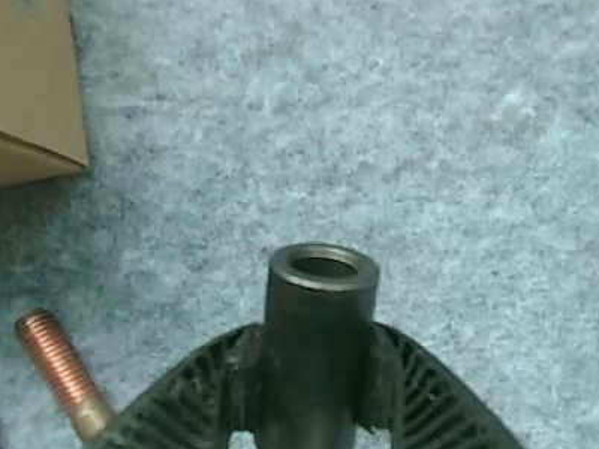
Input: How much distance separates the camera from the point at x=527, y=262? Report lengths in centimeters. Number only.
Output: 16.7
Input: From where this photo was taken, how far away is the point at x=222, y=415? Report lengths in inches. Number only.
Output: 4.0
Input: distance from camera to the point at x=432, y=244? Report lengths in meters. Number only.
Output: 0.170
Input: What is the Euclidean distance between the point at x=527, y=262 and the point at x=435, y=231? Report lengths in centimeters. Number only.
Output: 2.5
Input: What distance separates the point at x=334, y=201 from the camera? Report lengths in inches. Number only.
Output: 6.9
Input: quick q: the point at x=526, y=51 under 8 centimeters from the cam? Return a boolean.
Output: False
